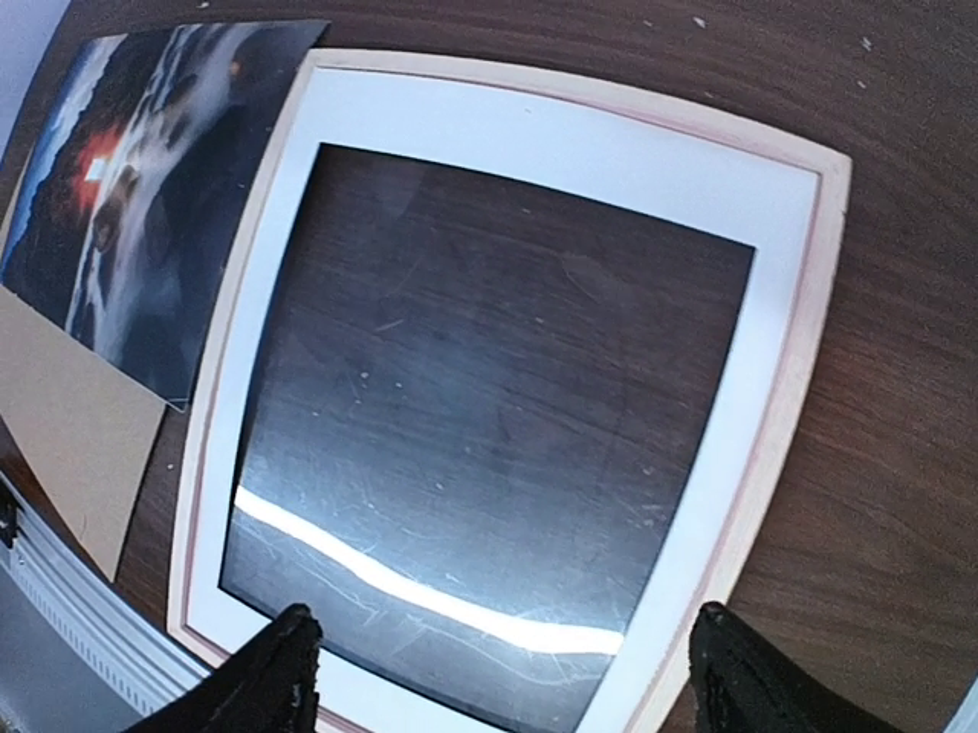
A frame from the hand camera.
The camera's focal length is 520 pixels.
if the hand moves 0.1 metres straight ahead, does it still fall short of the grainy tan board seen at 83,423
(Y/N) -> Y
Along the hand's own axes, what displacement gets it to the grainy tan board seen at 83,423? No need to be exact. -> Left 0.36 metres, down 0.10 metres and forward 0.23 metres
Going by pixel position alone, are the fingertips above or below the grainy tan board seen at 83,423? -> Below
